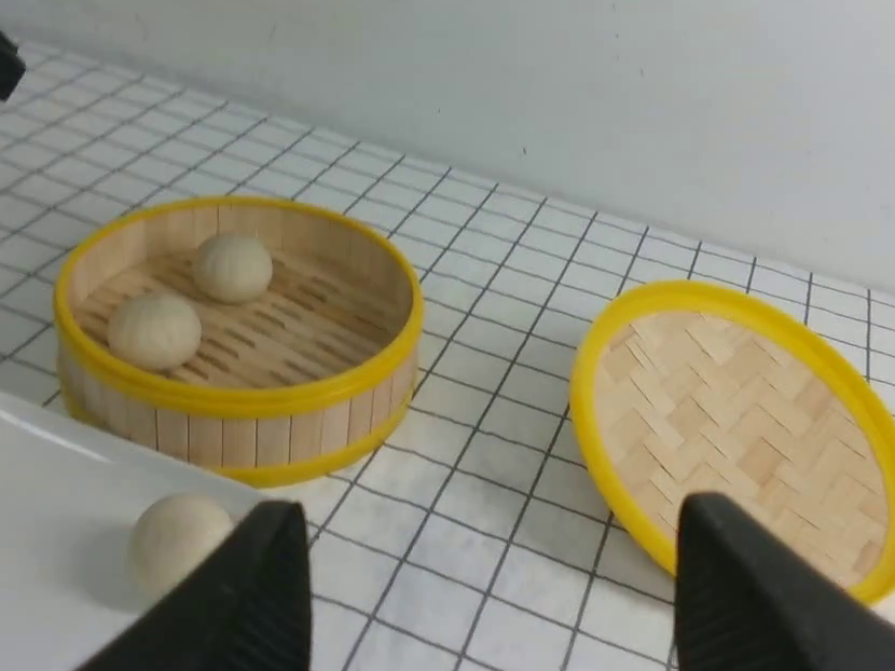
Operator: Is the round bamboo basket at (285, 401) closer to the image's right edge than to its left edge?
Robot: no
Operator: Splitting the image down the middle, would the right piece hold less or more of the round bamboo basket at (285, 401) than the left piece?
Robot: less
